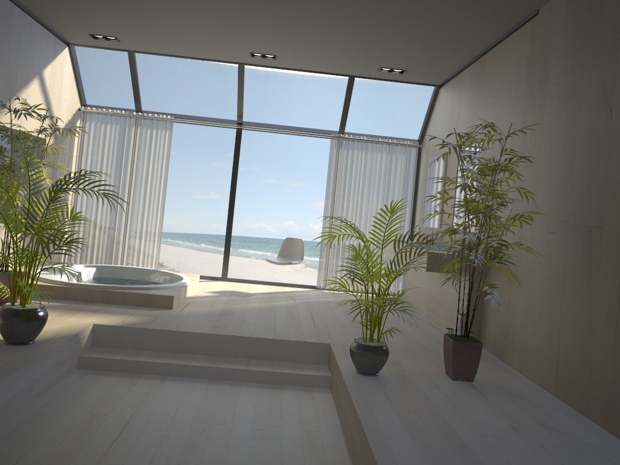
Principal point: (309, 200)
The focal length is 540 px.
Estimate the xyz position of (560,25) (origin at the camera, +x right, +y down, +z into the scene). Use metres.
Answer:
(1.78, -1.25, 3.81)

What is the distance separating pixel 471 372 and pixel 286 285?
3901 mm

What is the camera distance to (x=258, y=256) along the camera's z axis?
685 inches

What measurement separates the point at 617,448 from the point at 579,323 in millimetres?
766

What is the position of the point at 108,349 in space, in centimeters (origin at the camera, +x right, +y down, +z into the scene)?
(-154, 113, 408)

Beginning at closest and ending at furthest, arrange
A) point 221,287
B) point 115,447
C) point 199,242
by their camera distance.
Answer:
point 115,447 < point 221,287 < point 199,242

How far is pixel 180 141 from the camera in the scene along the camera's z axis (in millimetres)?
16886

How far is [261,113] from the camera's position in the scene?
57.4 ft

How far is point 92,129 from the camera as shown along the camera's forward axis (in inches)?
276

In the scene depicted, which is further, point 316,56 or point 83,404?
point 316,56

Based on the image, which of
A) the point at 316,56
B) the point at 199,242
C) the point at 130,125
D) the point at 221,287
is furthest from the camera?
the point at 199,242

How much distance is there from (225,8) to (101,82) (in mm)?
12201

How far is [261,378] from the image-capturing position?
12.8 ft

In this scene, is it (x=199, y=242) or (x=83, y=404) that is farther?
(x=199, y=242)

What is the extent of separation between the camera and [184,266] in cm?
1695

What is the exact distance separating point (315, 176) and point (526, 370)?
1390cm

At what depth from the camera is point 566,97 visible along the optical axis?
11.9 feet

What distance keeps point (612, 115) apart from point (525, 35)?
153cm

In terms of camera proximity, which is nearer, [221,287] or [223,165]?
[221,287]

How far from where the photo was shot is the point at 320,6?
453 centimetres

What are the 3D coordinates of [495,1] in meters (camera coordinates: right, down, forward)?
(1.42, -1.52, 4.10)

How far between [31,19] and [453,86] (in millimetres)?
4582

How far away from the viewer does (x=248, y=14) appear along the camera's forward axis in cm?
488
